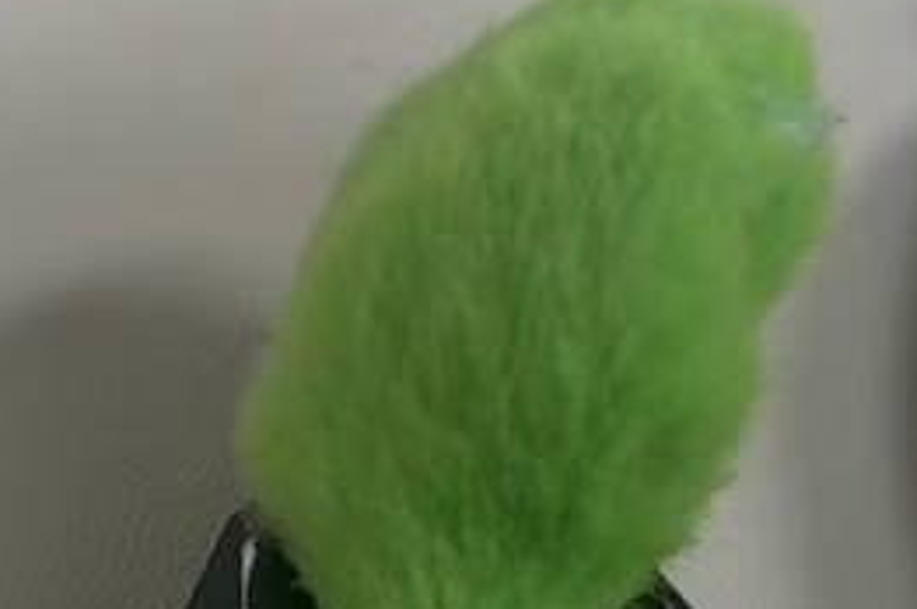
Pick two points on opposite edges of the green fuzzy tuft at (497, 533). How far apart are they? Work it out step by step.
Physical size ≈ 2.3 cm
Edges: (242, 459), (652, 579)
Size in pixels = √((652 − 242)² + (579 − 459)²) = 427 px
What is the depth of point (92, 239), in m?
0.122
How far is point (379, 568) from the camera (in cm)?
6.9
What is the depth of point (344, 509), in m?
0.071
